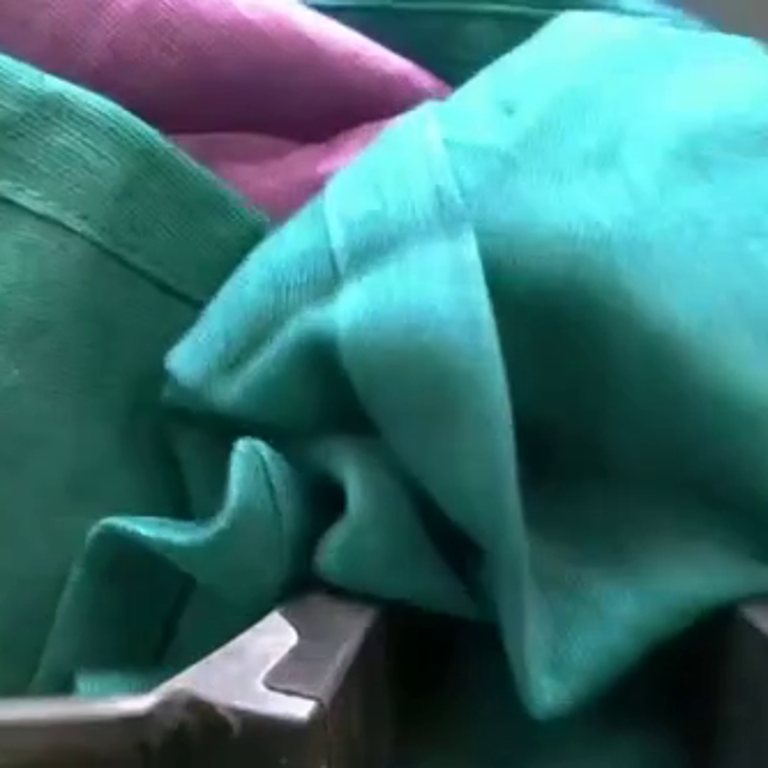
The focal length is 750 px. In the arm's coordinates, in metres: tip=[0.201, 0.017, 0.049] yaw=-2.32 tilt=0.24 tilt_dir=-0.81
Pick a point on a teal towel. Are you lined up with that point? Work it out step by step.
Teal towel: at (642, 300)
Spot straight below the gripper: (541, 543)
Error right in the image ≈ 0.007 m
Error up in the image ≈ 0.034 m
Image right, in the arm's axes = (cos(yaw), sin(yaw)) = (cos(-2.32), sin(-2.32)) = (-0.681, -0.732)
Image up, in the arm's axes = (-sin(yaw), cos(yaw)) = (0.732, -0.681)
Move = error right × image right + error up × image up = 0.007 × (-0.681, -0.732) + 0.034 × (0.732, -0.681) = (0.020, -0.028) m
Target = tip + move = (0.201, 0.017) + (0.020, -0.028) = (0.221, -0.011) m
Distance to move = √(0.020² + (-0.028)²) = 0.034 m
Lined up (within 0.02 m)? 0.034 ≥ 0.02, so no
